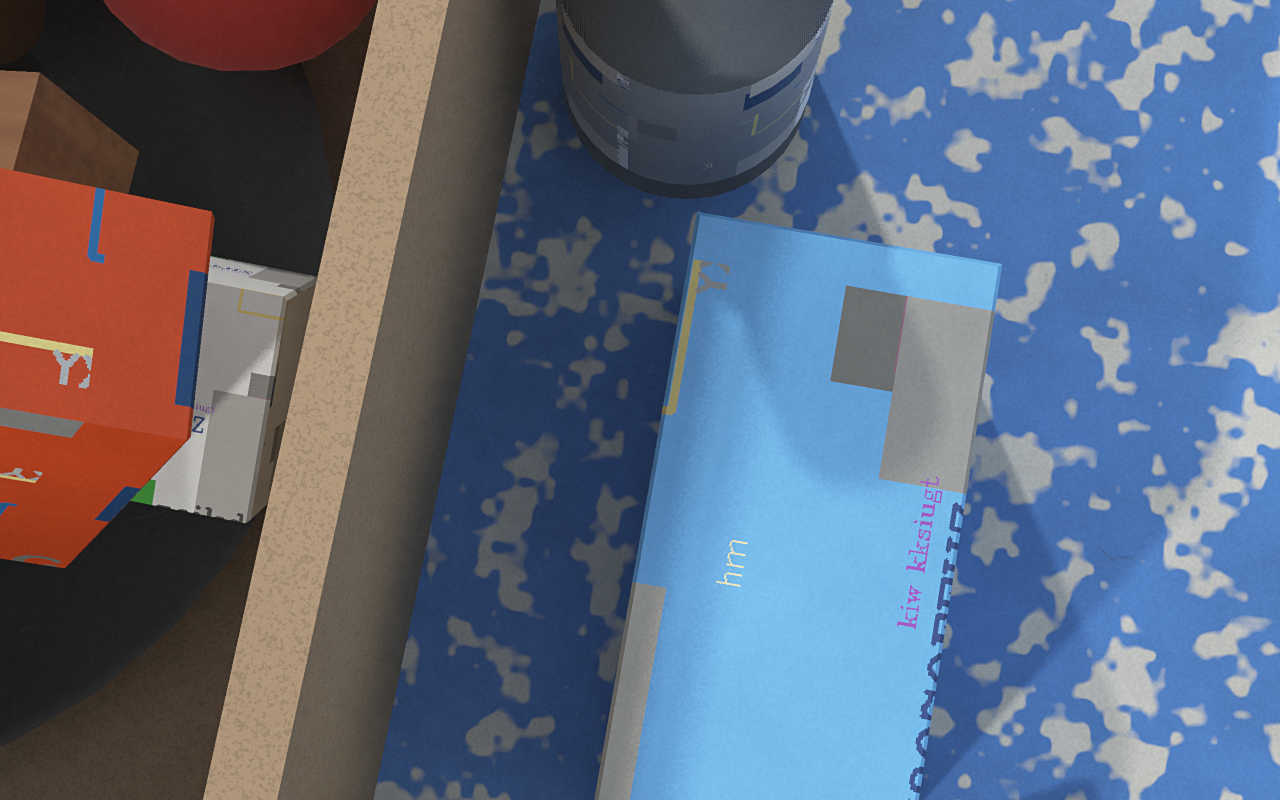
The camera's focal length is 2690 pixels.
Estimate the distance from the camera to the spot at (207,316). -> 54.5 cm
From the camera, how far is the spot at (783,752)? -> 52.8 cm
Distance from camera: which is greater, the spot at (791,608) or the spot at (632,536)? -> The spot at (632,536)
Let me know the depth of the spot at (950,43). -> 63.2 cm
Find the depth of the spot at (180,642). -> 60.7 cm
